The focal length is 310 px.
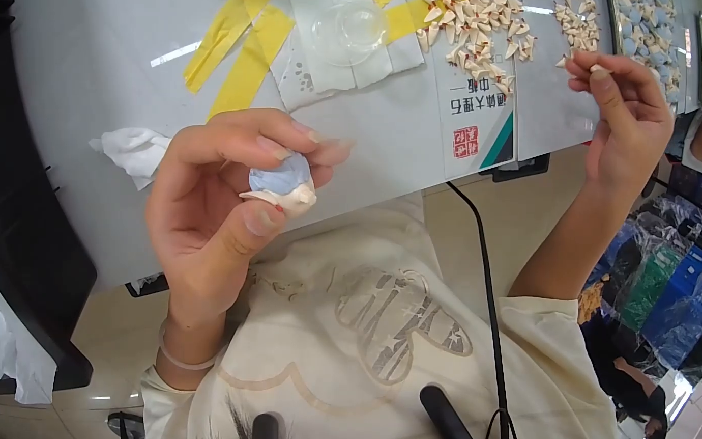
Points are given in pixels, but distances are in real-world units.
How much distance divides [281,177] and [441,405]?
0.166 meters

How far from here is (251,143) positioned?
0.099 m

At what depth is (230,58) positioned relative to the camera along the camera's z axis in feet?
0.475

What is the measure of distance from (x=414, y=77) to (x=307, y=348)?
19.7 centimetres

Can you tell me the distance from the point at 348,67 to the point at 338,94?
1.8 cm

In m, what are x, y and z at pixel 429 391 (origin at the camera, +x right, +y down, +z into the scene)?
(0.050, 0.111, 0.175)

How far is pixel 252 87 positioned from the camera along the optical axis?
156 millimetres

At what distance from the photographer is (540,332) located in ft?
0.771

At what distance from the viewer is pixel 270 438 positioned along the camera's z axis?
0.159 metres

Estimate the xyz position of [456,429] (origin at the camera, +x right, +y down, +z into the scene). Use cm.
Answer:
(6.4, 12.9, 15.3)

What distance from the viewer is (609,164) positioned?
0.161 metres

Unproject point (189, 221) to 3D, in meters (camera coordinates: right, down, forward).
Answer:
(-0.073, 0.001, 0.129)

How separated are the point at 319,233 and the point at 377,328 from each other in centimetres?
11.8

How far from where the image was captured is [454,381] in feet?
0.603

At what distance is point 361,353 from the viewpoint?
0.207 metres

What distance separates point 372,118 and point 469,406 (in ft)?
0.643

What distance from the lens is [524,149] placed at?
229mm
